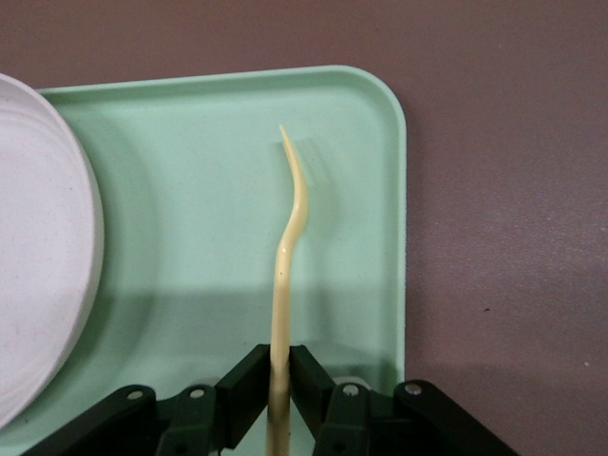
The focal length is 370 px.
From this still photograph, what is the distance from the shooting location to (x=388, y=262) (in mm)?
162

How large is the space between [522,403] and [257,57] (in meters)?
0.20

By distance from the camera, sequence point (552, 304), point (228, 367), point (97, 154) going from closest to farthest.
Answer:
point (552, 304) < point (228, 367) < point (97, 154)

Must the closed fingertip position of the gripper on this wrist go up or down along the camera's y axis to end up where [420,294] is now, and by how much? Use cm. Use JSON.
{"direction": "up", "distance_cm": 3.1}

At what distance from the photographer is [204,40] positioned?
201 mm

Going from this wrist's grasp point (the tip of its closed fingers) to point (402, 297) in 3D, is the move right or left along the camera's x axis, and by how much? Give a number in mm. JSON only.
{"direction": "right", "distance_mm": 50}

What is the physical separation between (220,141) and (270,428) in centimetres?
13.3

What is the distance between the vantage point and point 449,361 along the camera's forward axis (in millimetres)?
154

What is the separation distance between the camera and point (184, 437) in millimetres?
89

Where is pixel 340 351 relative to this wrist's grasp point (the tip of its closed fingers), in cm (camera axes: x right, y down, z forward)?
(2.6, -0.7, -0.3)

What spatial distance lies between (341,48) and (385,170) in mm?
68

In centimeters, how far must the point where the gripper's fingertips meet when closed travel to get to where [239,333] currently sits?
2.4

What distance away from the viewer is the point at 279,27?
192mm

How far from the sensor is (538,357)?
0.483 feet

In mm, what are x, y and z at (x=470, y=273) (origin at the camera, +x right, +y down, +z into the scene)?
(70, 19, 157)

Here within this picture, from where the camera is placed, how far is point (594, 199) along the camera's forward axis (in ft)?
0.50

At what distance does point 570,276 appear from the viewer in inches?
5.87

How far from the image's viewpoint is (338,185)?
0.17 m

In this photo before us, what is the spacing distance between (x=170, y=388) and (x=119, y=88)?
15.6 cm

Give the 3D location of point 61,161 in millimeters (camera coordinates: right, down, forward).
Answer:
(-136, -38, 202)

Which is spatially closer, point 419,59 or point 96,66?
point 419,59

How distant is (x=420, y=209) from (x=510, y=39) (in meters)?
0.09

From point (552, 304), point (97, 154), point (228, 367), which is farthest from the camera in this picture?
point (97, 154)

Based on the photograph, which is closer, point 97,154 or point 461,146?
point 461,146

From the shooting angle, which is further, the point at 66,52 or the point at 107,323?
the point at 66,52

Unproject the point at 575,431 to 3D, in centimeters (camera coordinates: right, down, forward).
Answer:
(10.4, 7.8, 14.1)

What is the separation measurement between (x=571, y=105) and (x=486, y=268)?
80mm
